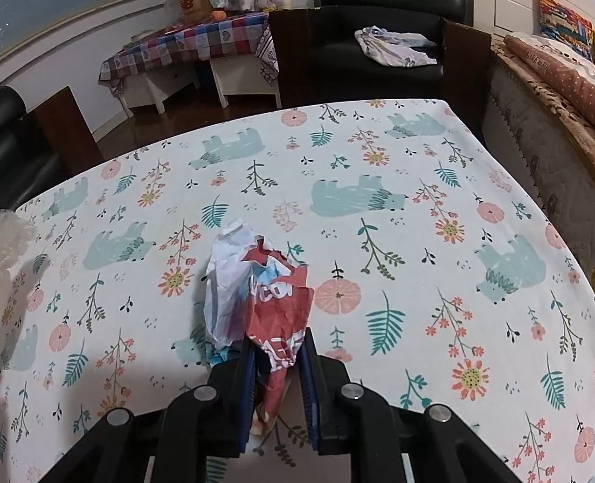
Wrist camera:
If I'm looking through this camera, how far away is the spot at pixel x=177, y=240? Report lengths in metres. Approx. 0.176 m
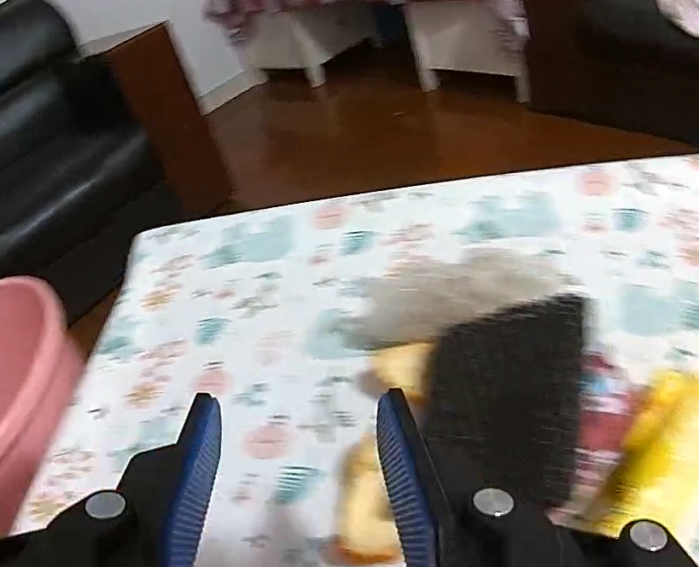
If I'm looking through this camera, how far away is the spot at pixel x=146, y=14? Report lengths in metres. Approx. 1.705 m
